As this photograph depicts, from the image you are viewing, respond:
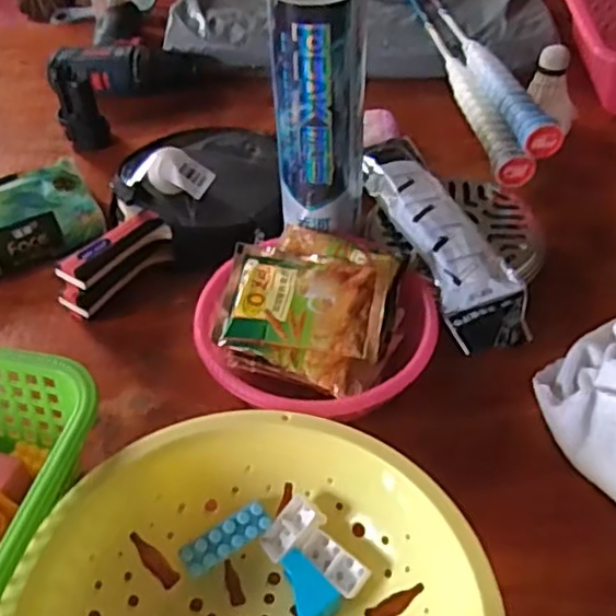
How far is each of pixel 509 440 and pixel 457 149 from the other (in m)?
0.341

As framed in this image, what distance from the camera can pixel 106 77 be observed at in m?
0.813

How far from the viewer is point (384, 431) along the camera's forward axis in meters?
0.504

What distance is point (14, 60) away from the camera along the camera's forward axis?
0.914 meters

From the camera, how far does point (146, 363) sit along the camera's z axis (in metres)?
0.563

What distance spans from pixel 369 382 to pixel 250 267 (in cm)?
12.3

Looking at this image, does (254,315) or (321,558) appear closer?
(321,558)

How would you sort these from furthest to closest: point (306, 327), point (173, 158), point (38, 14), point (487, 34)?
point (38, 14)
point (487, 34)
point (173, 158)
point (306, 327)

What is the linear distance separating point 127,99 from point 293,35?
1.353ft

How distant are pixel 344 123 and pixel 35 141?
42.4 centimetres

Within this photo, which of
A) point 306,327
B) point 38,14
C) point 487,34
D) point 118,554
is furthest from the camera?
point 38,14

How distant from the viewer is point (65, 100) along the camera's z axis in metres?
0.730

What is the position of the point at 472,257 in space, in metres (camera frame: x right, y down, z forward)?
(0.120, -0.037, 0.539)

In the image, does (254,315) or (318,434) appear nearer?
(318,434)

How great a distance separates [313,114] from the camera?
0.521 metres

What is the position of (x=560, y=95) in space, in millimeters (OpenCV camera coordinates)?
(246, -207, 729)

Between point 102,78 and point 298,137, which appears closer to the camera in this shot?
point 298,137

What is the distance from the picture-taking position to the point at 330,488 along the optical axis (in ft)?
1.463

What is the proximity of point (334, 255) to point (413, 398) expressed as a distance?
0.396 feet

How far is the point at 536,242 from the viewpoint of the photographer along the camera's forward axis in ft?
1.928

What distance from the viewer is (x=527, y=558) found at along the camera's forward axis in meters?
0.436

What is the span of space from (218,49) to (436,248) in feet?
1.361

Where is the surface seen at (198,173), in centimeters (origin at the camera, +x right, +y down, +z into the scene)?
(-9.3, -11.5, 62.1)
